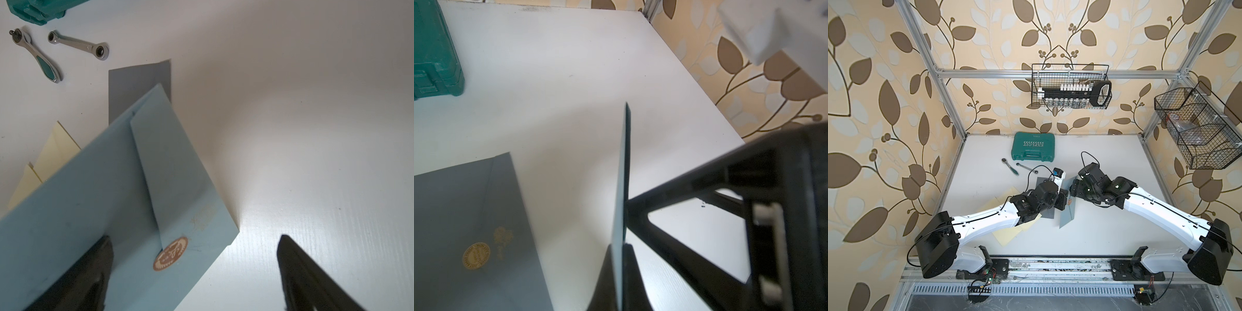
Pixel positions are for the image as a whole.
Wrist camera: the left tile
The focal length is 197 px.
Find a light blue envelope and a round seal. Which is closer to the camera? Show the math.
Light blue envelope: at (90, 208), depth ≈ 8.2 cm
Round seal: at (170, 253), depth ≈ 15.2 cm
Compare the depths: 8.2 < 15.2
Closer to the camera: light blue envelope
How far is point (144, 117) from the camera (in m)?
0.09
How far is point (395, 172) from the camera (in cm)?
19.1
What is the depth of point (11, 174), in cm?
41.4
